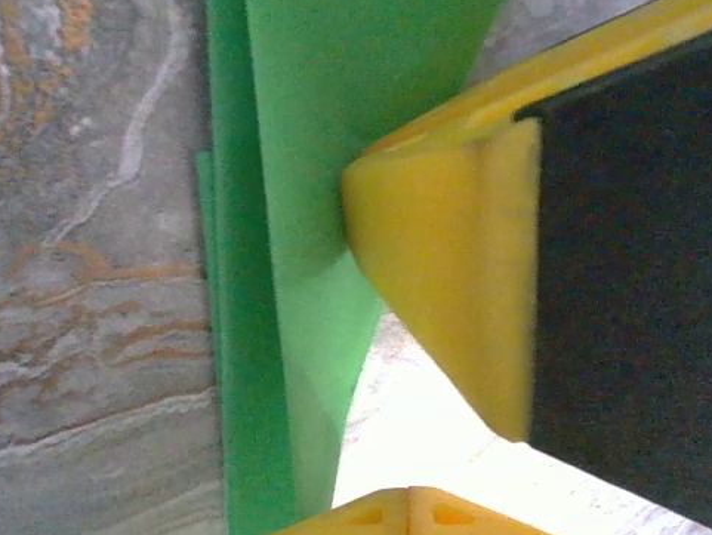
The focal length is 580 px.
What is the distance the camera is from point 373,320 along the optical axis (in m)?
0.096

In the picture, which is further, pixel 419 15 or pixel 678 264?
pixel 419 15

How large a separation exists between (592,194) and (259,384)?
0.056 m

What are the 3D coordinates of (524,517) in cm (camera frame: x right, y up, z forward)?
(4.5, -6.7, 14.8)

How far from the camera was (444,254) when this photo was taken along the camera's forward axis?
0.062m

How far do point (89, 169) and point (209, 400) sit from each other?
3.6 cm

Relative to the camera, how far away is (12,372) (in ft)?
0.225

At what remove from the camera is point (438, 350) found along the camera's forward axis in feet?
0.227

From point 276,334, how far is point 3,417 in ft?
0.113

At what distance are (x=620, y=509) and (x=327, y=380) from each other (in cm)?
14.8

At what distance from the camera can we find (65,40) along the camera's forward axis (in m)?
0.064

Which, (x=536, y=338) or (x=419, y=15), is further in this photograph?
(x=419, y=15)

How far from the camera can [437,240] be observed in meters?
0.063

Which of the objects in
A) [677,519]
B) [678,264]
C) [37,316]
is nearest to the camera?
[678,264]

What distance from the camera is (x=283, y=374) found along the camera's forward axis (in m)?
0.088

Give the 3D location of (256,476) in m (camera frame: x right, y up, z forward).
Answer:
(-0.015, -0.032, 0.090)

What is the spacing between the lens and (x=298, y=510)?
0.094 m

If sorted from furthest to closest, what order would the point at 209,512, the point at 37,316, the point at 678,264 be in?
the point at 209,512 > the point at 37,316 > the point at 678,264

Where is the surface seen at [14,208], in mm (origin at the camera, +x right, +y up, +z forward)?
(-37, 6, 65)

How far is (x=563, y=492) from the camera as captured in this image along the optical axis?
15.7 cm

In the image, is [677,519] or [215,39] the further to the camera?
[677,519]

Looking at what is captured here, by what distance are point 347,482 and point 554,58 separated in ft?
0.256

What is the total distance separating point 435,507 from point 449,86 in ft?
0.209
